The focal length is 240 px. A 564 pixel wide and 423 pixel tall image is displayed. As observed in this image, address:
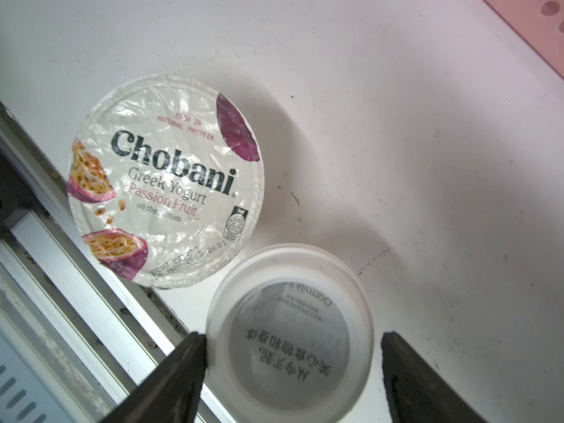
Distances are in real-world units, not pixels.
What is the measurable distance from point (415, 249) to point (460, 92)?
106mm

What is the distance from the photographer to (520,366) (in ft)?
0.536

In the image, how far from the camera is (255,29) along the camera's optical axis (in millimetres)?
163

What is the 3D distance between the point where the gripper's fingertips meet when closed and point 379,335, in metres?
0.102

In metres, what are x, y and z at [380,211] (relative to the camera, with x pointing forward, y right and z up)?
(0.163, 0.069, 0.000)

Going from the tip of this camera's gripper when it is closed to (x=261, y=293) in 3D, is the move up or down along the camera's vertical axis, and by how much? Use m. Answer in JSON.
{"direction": "up", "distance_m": 0.021}

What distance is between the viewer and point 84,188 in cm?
11.4

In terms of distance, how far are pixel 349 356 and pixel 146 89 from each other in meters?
0.140

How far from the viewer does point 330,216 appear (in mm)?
164

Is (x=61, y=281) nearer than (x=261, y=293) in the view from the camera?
No

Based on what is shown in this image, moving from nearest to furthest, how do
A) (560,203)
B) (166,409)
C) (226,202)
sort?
(166,409) → (226,202) → (560,203)

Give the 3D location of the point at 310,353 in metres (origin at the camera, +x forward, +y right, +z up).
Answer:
(0.094, 0.011, -0.052)

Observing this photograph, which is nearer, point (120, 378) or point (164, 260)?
point (164, 260)

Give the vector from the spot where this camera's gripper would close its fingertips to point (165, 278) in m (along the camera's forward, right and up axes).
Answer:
(0.018, -0.058, 0.021)

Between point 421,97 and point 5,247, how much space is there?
0.309 metres

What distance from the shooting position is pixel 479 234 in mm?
162

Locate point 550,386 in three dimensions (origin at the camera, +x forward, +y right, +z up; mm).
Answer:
(163, 188, -115)

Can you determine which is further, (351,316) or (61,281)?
(61,281)

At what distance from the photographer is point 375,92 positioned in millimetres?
161

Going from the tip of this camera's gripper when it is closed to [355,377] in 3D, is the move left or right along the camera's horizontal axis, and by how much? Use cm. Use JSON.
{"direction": "right", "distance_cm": 2.5}

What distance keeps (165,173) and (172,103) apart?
3.1cm

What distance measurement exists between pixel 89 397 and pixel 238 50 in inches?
9.89

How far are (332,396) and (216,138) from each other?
11.4cm

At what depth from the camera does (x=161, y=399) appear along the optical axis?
71 mm

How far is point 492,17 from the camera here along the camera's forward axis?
0.159m

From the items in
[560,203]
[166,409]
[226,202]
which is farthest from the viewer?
[560,203]

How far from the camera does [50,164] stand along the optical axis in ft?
0.561
